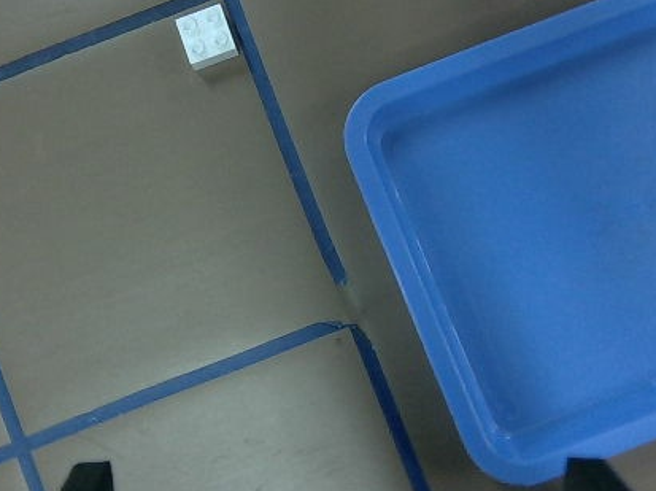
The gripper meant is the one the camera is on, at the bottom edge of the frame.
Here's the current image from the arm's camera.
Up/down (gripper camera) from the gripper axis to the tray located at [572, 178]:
up
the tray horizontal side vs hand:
right
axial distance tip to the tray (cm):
31.6
